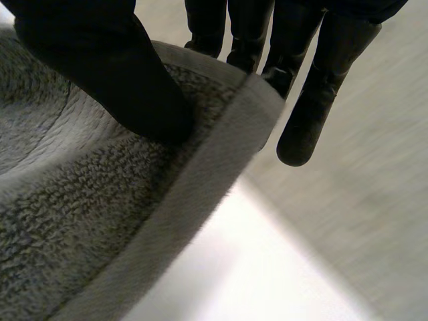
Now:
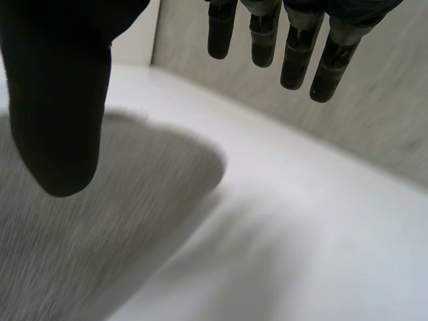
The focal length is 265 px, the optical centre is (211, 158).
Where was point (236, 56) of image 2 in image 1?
[153, 31]
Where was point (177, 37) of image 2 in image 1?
out of view
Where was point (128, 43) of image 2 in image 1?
out of view
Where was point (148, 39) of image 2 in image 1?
out of view
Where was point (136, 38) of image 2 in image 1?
out of view
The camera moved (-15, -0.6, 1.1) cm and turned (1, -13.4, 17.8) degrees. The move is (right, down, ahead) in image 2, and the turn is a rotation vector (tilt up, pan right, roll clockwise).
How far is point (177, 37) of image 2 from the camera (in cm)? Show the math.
Match in image 1: out of view, so can't triangulate
Estimated depth ~ 82.3 cm
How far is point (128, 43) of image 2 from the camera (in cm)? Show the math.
Match in image 1: out of view, so can't triangulate
Estimated depth ~ 81.4 cm
